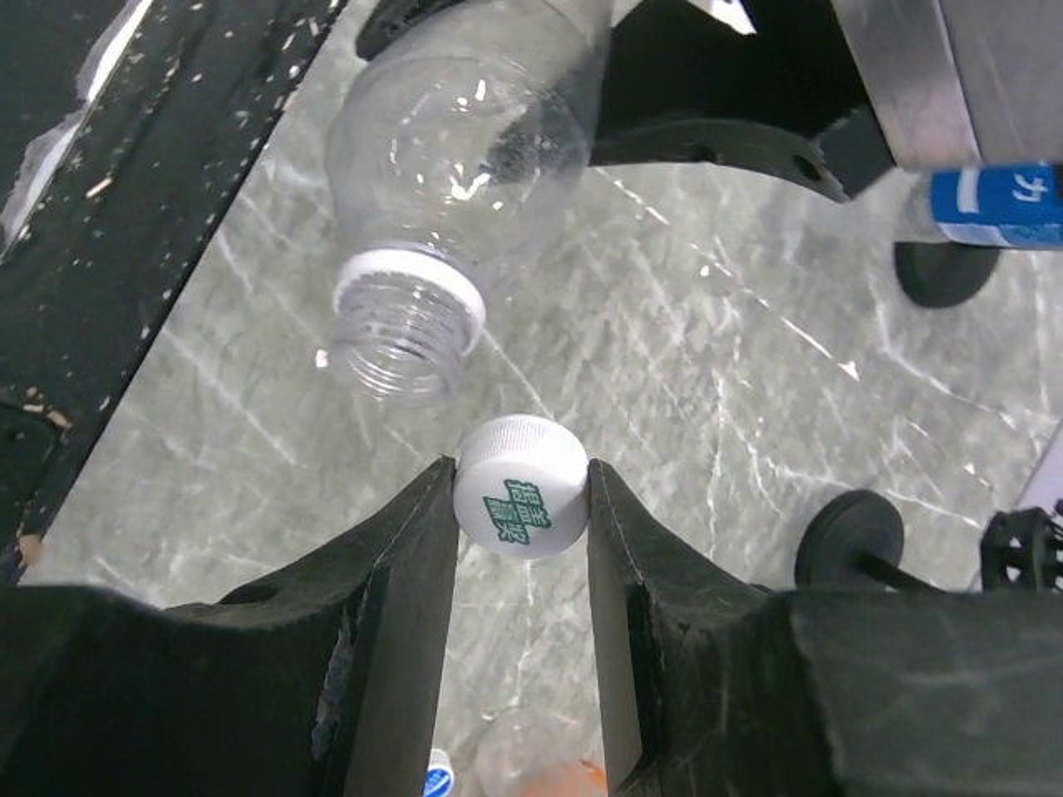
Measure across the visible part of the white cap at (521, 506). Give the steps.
True size ≈ 3.1 cm
Edge pixels: (521, 415), (521, 558)
Size in the image = 558 − 415 = 143 px
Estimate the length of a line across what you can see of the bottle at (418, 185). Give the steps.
True size ≈ 5.4 cm
Edge pixels: (325, 167), (563, 213)
Size in the image = √((563 − 325)² + (213 − 167)²) = 242 px
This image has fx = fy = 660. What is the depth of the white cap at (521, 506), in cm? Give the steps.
Depth = focal length × true size / size in the image = 660 × 3.1 / 143 = 14.3 cm
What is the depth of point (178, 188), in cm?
29.9
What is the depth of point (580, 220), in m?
0.383
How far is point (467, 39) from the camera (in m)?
0.137
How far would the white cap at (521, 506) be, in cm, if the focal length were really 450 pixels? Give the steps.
Depth = focal length × true size / size in the image = 450 × 3.1 / 143 = 9.8 cm
